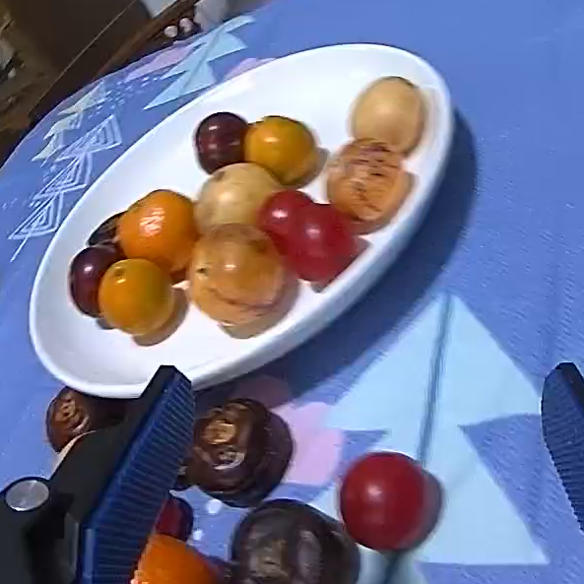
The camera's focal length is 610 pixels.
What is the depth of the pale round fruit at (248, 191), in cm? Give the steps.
Real size ≈ 4.3 cm
Opposite edges: (196, 203), (279, 185)
Size in the image = sqrt((279 - 196)^2 + (203 - 185)^2) = 85 px
Depth = focal length * real size / size in the image = 610 * 4.3 / 85 = 30.9 cm
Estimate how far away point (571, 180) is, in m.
0.261
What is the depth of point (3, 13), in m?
1.060
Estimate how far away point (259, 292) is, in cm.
24.3
